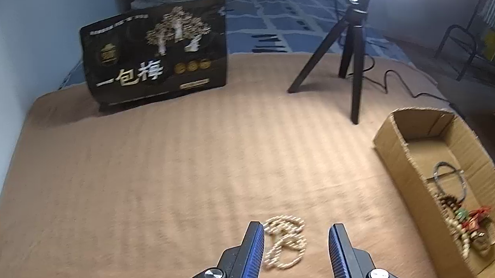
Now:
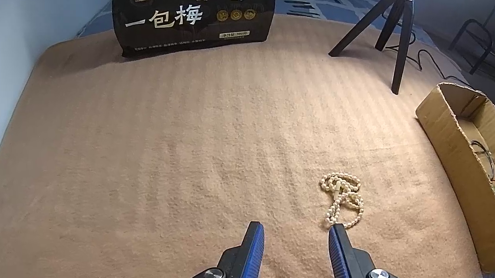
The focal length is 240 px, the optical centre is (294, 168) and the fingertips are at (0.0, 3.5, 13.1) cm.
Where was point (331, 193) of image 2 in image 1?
[273, 236]
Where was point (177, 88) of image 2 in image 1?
[143, 142]
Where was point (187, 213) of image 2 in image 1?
[152, 256]
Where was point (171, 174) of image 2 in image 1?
[138, 223]
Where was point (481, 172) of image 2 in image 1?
[433, 202]
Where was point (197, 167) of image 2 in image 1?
[159, 217]
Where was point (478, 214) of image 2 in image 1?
[436, 246]
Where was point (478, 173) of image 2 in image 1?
[431, 203]
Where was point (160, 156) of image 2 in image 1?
[130, 208]
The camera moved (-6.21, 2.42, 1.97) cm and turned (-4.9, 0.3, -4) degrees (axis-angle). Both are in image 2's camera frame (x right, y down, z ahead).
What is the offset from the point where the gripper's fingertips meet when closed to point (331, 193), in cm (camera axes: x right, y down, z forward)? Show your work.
Same point in image 1: (273, 236)
Lens distortion: small
Without the rotation = (273, 236) rotated by (4.9, -0.3, 4) degrees = (268, 213)
Parallax in x = 268 - 331 = -63 px
Pixels from centre = 268 - 294 = -26 px
Depth = (focal length · move right - pixels from centre · move ahead) / parallax = (240 · (-6.21) - (-26) · 1.97) / (-63) = (-1490.4 - (-51.22)) / (-63) = -1439.18 / (-63) = 22.8 cm
Right of the camera = (x - centre x) · depth / focal length = (331 - 294) · 22.8 / 240 = 3.5 cm
Down from the camera = (y - centre y) · depth / focal length = (193 - 168) · 22.8 / 240 = 2.4 cm
Offset = (right, down, depth) - fingertips = (3.5, 2.4, 22.8) - (0.0, 3.5, 13.1) = (3.5, -1.1, 9.7) cm
If I closed now, would that point be between the fingertips? no
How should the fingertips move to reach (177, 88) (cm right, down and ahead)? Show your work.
Same point in image 1: (143, 142)
Lens distortion: too large to triangulate
Estimated depth ≈ 25.6 cm
Right of the camera ≈ -14.3 cm
Down from the camera ≈ -9.8 cm
Offset = (right, down, depth) - fingertips = (-14.3, -9.8, 25.6) - (0.0, 3.5, 13.1) = (-14.3, -13.3, 12.5) cm
If I closed now, would that point be between the fingertips? no
